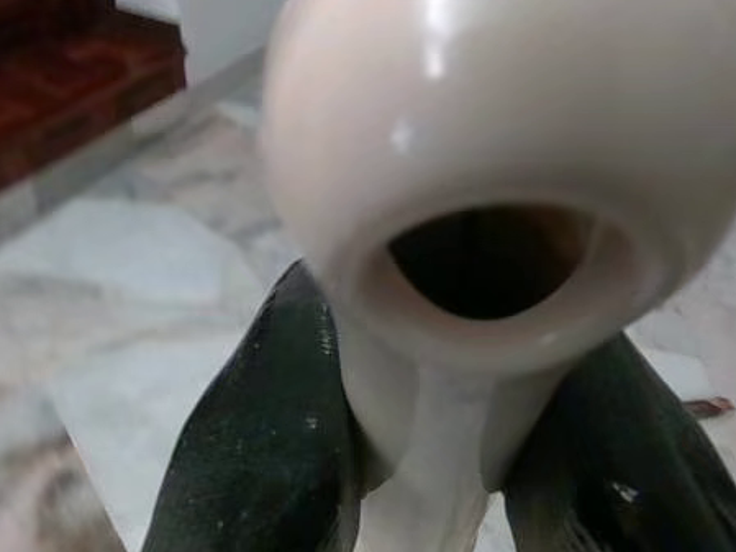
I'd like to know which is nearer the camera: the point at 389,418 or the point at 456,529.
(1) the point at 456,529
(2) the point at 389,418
2
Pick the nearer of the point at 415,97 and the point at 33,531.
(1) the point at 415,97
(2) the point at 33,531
1
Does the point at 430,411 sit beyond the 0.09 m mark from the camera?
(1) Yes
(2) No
2
